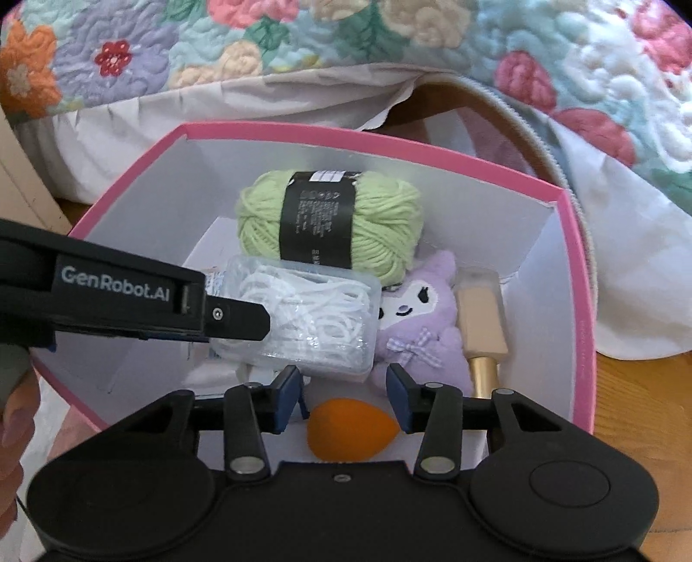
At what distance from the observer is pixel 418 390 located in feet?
0.327

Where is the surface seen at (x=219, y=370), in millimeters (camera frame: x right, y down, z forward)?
(-75, 43, 177)

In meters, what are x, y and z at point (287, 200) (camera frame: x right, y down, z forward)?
(-0.032, -0.054, 0.172)

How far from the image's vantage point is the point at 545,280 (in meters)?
0.161

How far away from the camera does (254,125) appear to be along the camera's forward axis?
0.189 metres

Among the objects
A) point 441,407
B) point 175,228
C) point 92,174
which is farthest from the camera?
point 92,174

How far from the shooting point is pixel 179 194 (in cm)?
22.8

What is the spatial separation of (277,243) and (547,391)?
163mm

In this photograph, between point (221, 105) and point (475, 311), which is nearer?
point (475, 311)

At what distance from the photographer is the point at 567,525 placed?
0.108ft

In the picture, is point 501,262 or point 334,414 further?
point 501,262

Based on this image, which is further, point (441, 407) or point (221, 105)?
point (221, 105)

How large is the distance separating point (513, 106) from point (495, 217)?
0.078 m

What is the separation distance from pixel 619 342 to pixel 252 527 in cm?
29.5

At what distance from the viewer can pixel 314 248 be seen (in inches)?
6.81

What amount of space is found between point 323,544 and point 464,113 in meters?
0.265

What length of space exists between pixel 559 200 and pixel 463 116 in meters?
0.108

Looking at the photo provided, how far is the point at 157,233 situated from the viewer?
0.716 ft

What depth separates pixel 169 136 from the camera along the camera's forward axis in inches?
7.65

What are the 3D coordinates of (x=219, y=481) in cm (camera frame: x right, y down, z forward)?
(-2.4, 3.5, 5.1)

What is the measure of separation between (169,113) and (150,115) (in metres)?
0.023

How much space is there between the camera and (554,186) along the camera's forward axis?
152 millimetres

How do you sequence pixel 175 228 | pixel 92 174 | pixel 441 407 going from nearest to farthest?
1. pixel 441 407
2. pixel 175 228
3. pixel 92 174
